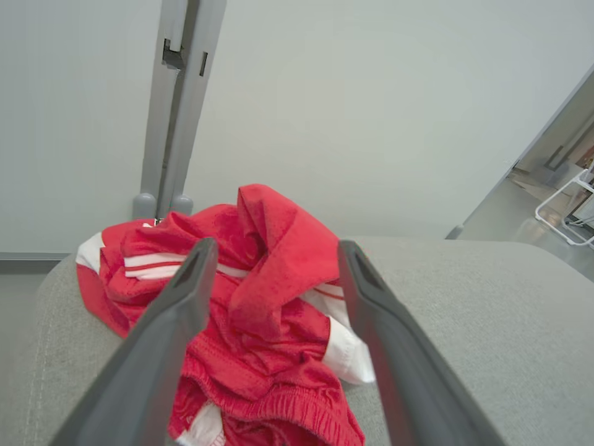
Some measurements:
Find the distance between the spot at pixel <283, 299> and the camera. Somewhere near 160mm.
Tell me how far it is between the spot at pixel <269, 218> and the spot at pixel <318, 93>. Straight line: 457mm.
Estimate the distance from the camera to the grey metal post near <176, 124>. The depth is 512mm.
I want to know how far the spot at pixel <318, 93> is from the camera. That's 581mm.
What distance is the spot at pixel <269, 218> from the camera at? Roughly 194mm.
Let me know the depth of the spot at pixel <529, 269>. Close to 613mm.
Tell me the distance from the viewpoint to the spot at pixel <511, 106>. 803mm or so.
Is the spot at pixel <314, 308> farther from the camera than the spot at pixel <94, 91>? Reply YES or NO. NO.
